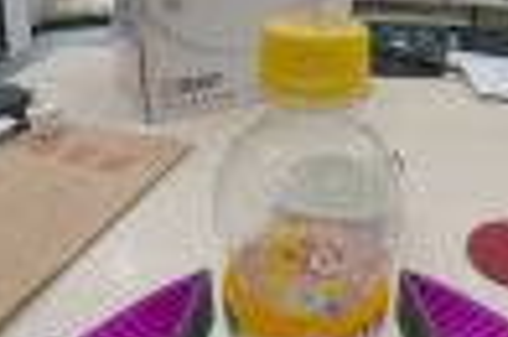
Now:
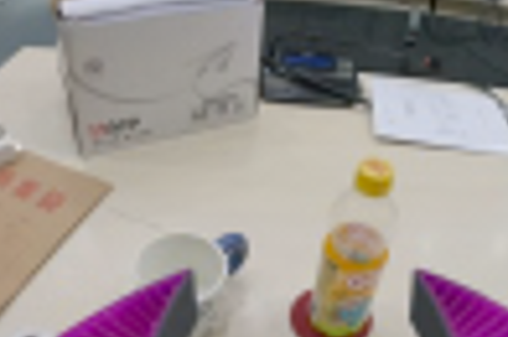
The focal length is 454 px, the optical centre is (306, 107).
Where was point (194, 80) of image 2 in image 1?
hidden
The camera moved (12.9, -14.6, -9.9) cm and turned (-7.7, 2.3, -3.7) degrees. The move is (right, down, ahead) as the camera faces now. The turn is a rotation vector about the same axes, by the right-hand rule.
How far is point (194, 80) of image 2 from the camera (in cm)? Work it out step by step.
In image 1: hidden, so can't triangulate
Depth by eye ≈ 69.6 cm
